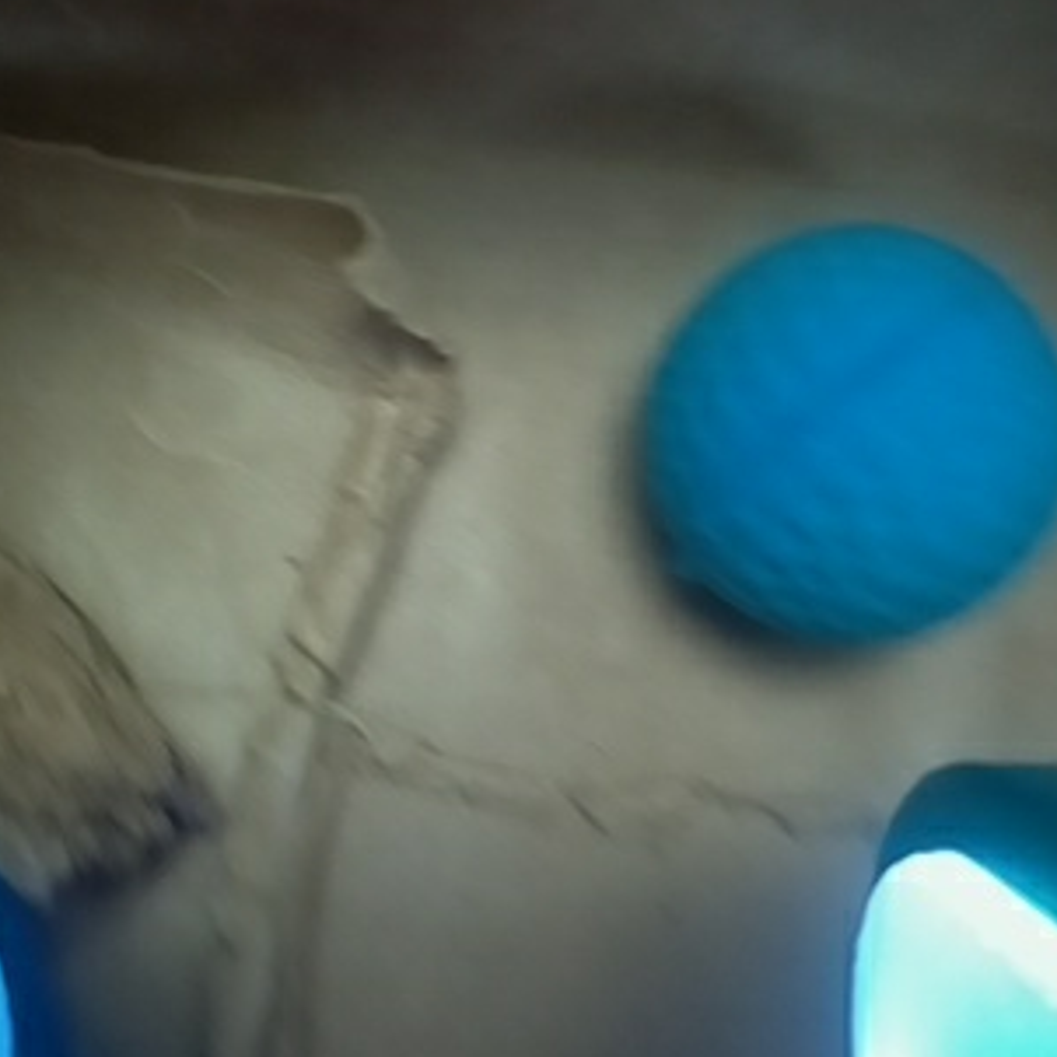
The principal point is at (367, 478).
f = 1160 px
pos of the round blue dimpled ball relative to cam, x forward, y right, z down, in cm (9.9, 4.3, -0.4)
